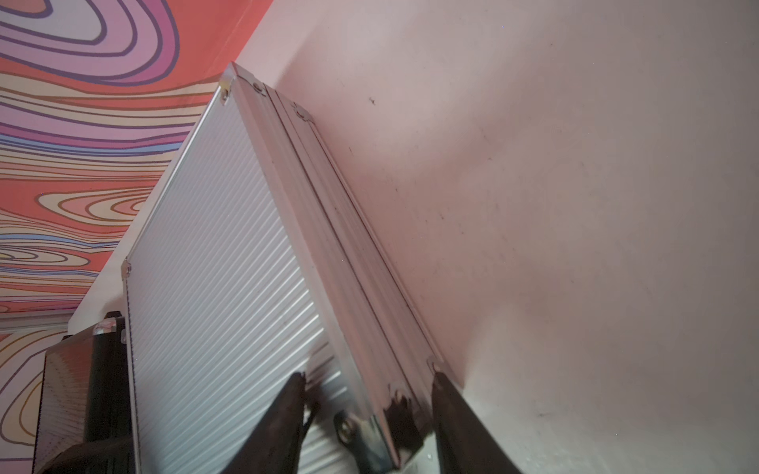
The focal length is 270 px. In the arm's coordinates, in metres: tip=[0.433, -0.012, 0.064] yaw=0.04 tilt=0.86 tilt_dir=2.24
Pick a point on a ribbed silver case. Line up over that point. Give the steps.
Ribbed silver case: at (213, 246)
Spot straight below the gripper: (370, 388)
Gap right in the picture ≈ -0.099 m
Gap up in the picture ≈ 0.054 m
Picture right, in the arm's axes = (cos(yaw), sin(yaw)) = (cos(0.04), sin(0.04)) = (0.999, 0.040)
Picture up, in the arm's axes = (-sin(yaw), cos(yaw)) = (-0.040, 0.999)
Move = gap right · picture right + gap up · picture up = -0.099 · (0.999, 0.040) + 0.054 · (-0.040, 0.999) = (-0.101, 0.050) m
Target = tip + move = (0.433, -0.012) + (-0.101, 0.050) = (0.332, 0.038) m
Length of the move = √((-0.101)² + 0.050²) = 0.113 m
Lined up before moving (within 0.02 m)? 0.113 ≥ 0.02, so no
